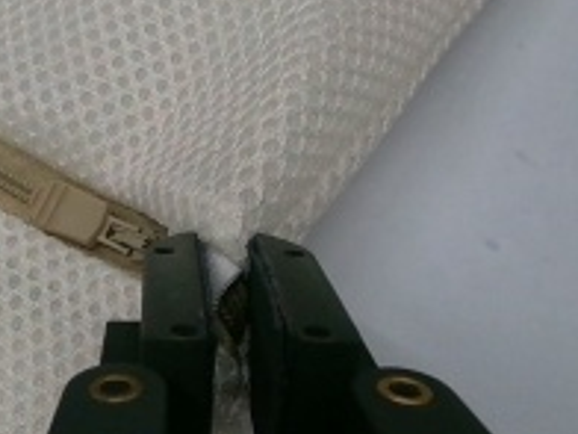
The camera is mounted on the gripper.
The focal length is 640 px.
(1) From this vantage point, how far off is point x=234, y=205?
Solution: 102 mm.
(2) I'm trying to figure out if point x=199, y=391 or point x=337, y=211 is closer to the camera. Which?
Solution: Point x=199, y=391.
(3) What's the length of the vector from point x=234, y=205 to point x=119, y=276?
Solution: 23 mm.
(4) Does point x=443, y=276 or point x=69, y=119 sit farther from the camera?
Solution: Point x=443, y=276.
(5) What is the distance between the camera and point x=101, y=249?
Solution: 107 mm.
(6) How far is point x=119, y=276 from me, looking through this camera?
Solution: 104 mm.
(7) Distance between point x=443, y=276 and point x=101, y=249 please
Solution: 73 mm.
